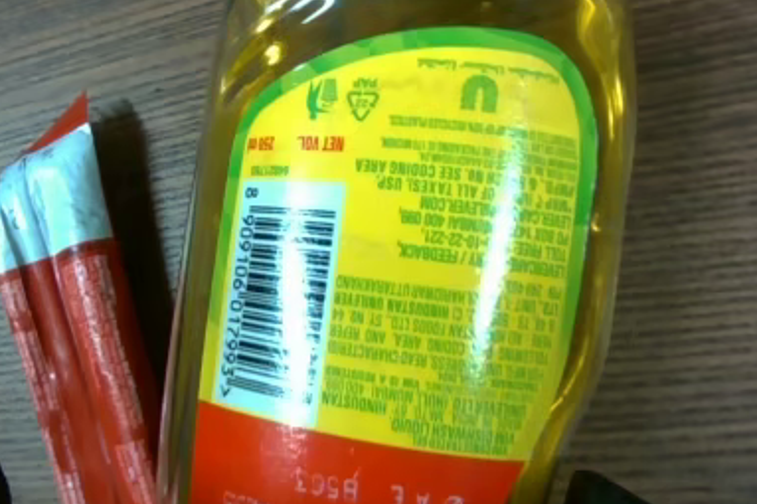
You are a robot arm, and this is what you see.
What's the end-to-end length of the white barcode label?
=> roughly 3.2 centimeters
